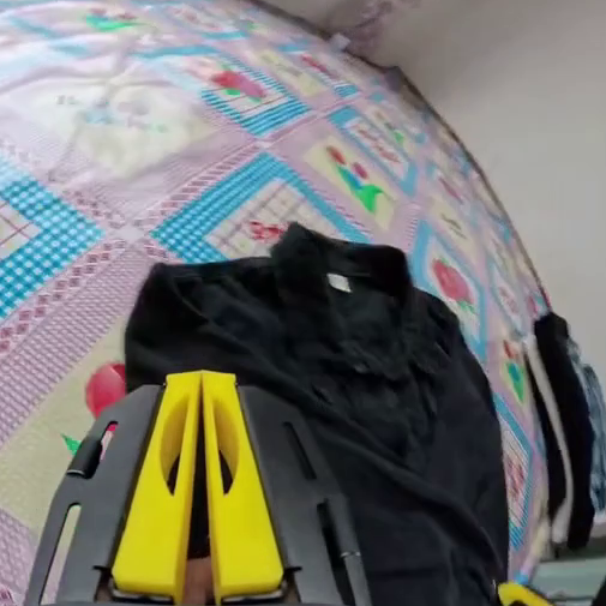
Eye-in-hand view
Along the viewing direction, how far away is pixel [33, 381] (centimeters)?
Roughly 17.0 centimeters.
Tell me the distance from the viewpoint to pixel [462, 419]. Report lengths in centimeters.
42.4 centimeters, roughly.
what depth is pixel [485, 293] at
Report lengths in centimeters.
79.2 centimeters or so.
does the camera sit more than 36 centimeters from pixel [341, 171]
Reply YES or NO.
YES
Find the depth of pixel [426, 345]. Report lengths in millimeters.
431 millimeters.
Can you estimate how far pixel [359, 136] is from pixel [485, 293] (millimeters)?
Somewhere around 455 millimeters.
